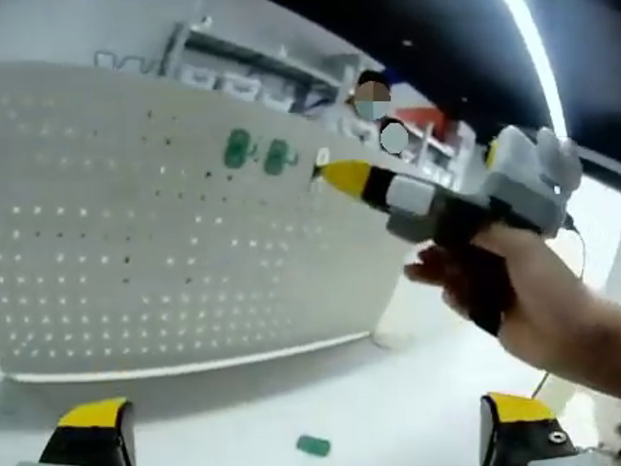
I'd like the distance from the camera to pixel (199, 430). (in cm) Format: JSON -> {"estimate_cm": 30}
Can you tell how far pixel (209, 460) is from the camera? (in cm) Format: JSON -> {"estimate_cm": 26}
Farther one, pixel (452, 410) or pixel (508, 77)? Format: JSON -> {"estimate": "pixel (508, 77)"}
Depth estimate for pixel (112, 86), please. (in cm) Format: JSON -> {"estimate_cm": 22}
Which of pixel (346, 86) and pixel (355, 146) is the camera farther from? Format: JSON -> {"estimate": "pixel (346, 86)"}
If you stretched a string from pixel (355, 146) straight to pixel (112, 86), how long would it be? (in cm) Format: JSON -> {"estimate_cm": 32}
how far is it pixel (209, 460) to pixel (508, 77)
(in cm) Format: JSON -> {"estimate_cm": 420}
